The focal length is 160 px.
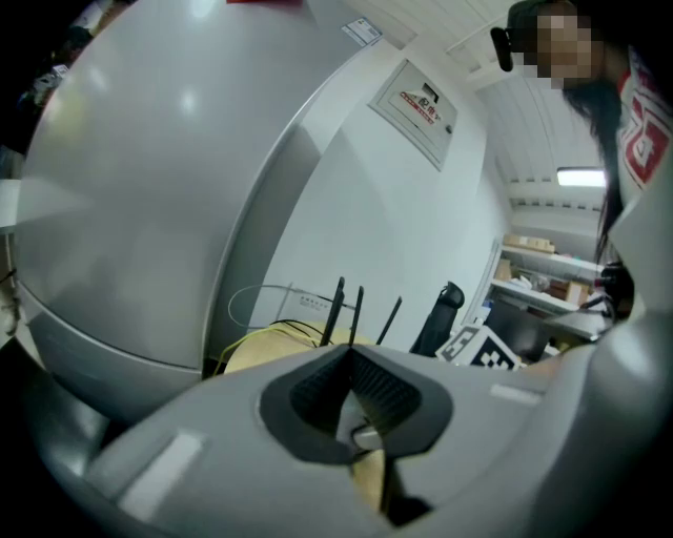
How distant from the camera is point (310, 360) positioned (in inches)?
3.22

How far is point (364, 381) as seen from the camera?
0.085m

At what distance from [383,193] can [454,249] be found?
54.9 centimetres

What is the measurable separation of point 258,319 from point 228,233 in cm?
43.7

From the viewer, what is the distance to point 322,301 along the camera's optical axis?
0.573 metres

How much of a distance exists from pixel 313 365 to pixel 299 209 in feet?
1.608

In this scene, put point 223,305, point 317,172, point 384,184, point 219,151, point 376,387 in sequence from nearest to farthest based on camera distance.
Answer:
1. point 376,387
2. point 219,151
3. point 317,172
4. point 384,184
5. point 223,305

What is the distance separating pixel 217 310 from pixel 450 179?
4.319 feet

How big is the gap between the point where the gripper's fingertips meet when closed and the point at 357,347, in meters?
0.011

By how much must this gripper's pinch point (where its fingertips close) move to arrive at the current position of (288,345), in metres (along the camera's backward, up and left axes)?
(-0.244, -0.136, 0.132)

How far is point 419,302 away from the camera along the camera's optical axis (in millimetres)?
760

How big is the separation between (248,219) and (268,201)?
0.111m

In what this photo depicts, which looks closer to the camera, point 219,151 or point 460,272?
point 219,151

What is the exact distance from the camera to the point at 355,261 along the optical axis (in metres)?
0.592

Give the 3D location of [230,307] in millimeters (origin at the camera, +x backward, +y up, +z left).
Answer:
(-622, -179, 489)

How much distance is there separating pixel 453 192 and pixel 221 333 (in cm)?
137.9

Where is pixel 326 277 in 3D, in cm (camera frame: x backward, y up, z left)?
(-57.0, -3.8, 4.7)

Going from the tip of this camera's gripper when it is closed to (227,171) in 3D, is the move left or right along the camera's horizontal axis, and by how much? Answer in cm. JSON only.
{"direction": "left", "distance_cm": 14.8}

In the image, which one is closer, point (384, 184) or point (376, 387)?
point (376, 387)

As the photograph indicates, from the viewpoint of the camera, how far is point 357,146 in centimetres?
49.1

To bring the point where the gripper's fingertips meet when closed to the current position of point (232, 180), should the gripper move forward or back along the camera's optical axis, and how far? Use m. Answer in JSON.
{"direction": "forward", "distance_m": 0.054}

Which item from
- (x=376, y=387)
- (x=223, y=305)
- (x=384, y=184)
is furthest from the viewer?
(x=223, y=305)

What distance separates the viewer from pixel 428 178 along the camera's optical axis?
61.6 centimetres

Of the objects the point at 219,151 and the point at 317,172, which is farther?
the point at 317,172

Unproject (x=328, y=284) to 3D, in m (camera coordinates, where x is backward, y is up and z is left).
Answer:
(-0.578, -0.061, 0.040)

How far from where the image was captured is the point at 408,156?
22.07 inches

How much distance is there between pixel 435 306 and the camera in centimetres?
95.6
